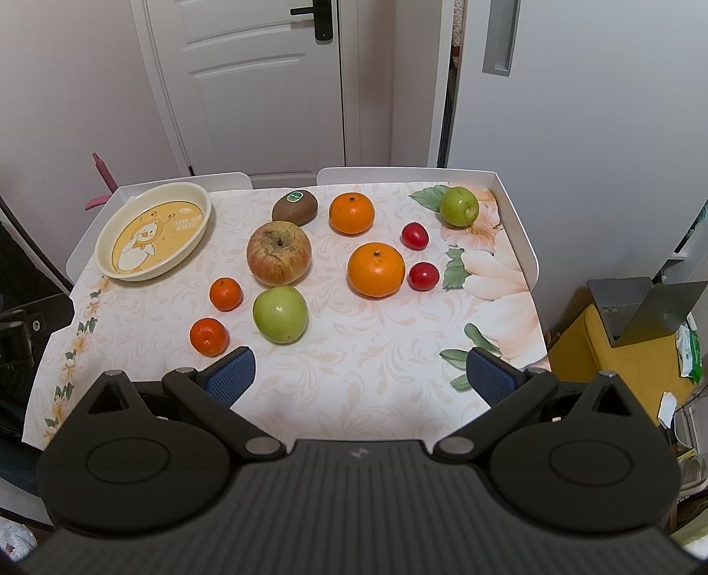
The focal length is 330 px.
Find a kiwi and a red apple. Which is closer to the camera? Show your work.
Kiwi: at (294, 207), depth ≈ 41.2 cm
Red apple: at (278, 251), depth ≈ 33.1 cm
Comparison: 33.1 < 41.2
Closer: red apple
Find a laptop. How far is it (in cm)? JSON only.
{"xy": [641, 309], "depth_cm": 52.1}
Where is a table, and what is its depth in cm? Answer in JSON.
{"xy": [398, 354], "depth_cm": 31.5}
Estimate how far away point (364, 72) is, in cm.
106.8
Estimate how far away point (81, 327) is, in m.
0.324
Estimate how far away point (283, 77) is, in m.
1.076
